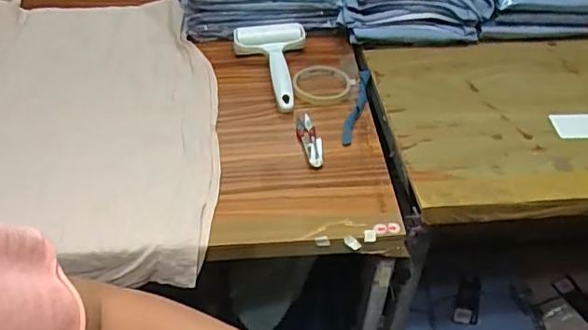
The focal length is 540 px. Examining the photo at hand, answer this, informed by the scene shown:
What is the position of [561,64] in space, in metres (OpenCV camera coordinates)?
(0.433, -0.162, 0.873)

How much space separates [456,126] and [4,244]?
1.985 ft

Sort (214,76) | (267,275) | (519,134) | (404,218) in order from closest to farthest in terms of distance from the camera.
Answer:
(404,218) → (519,134) → (214,76) → (267,275)

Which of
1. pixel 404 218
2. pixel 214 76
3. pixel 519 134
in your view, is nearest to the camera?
pixel 404 218

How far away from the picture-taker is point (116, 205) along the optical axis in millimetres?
655

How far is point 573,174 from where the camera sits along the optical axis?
0.675m

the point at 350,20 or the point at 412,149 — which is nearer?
the point at 412,149

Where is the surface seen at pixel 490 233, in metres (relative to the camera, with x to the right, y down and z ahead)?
(0.436, 0.152, 1.198)

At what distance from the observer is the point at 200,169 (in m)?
0.697

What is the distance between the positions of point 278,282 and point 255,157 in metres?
0.317

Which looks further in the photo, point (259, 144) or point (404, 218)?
point (259, 144)

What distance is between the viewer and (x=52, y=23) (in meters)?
0.961

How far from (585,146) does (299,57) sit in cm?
44.6

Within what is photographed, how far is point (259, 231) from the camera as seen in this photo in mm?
624

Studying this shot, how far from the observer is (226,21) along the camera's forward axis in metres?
0.886

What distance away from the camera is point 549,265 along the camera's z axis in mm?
1267

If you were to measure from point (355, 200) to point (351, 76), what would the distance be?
0.263m

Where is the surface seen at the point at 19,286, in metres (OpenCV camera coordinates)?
(-0.143, 0.063, 0.281)

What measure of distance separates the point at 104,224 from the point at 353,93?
0.401 meters

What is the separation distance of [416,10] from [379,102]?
7.73 inches

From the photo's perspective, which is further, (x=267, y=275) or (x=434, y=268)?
(x=434, y=268)

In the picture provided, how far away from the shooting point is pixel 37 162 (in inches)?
30.01

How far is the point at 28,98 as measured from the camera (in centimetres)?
84.1
